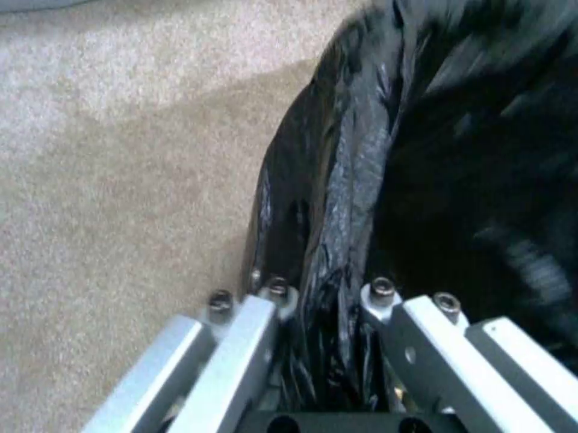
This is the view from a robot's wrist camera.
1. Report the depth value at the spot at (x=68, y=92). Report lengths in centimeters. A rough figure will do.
About 32 centimeters.
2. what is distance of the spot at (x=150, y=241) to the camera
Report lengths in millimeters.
312 millimeters.
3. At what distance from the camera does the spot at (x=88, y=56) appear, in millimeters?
Its depth is about 334 millimeters.
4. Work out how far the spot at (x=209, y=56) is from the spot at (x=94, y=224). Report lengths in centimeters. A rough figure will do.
Best guess: 22 centimeters.
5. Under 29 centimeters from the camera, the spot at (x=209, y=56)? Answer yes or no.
No.
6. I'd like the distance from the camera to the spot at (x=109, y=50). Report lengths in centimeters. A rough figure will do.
Somewhere near 35 centimeters.
